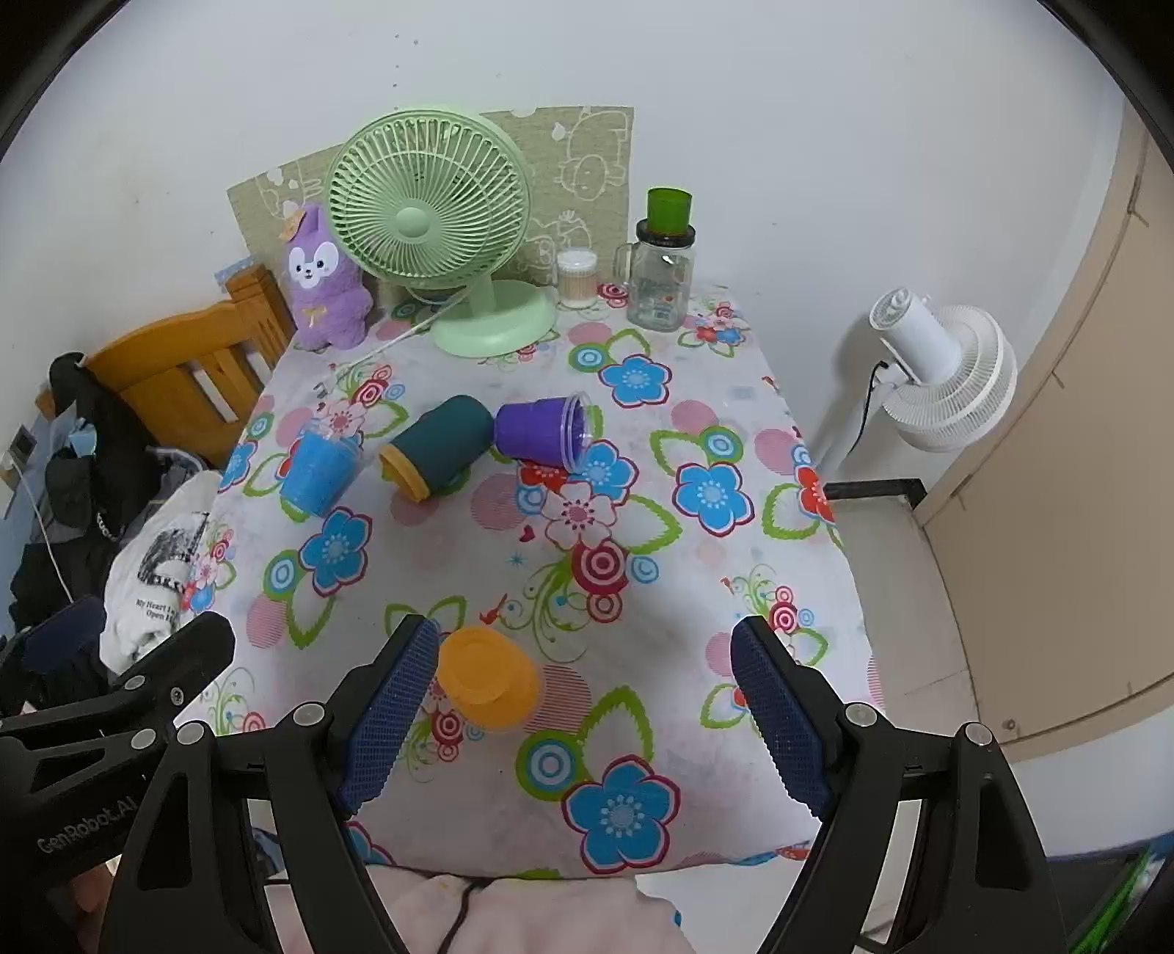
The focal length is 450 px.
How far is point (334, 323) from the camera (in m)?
0.549
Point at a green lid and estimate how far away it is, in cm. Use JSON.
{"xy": [666, 203], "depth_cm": 43.7}
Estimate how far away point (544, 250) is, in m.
0.610
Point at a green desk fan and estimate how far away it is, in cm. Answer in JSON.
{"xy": [425, 190], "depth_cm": 32.6}
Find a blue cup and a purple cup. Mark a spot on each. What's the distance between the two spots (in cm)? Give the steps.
Blue cup: at (323, 465), depth ≈ 40.4 cm
Purple cup: at (544, 432), depth ≈ 40.8 cm
Offset across the image ≈ 22.9 cm
Depth offset = 40.8 - 40.4 = 0.4 cm
Distance = sqrt(offset across the image^2 + depth offset^2) = sqrt(22.9^2 + 0.4^2) = 22.9 cm
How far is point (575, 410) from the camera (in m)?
0.448
